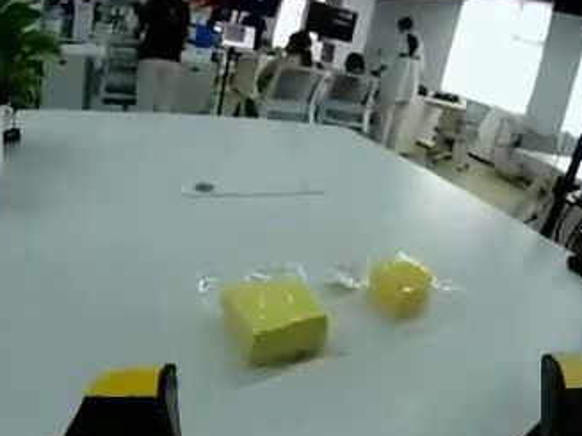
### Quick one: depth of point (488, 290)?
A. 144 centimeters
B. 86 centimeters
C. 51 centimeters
C

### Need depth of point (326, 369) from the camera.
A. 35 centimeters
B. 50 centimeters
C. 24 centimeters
A

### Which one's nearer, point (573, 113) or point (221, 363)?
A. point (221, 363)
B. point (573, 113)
A

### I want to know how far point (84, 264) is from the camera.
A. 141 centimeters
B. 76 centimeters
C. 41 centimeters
C

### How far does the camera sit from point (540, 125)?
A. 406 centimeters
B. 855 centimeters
A

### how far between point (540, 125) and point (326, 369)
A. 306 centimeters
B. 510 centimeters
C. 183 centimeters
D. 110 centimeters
B

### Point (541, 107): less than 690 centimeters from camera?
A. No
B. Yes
B

